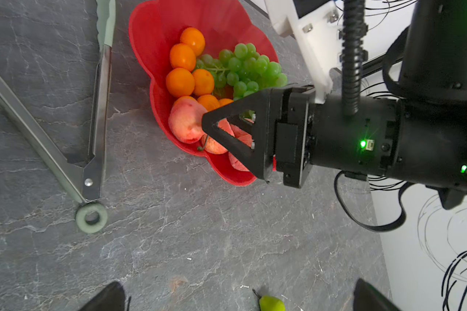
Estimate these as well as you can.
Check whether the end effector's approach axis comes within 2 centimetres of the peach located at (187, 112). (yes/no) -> no
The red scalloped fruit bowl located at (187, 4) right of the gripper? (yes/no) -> no
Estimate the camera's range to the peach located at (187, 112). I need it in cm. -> 24.0 centimetres from the camera.
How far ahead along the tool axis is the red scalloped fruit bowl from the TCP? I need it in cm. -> Still 29.5 centimetres.
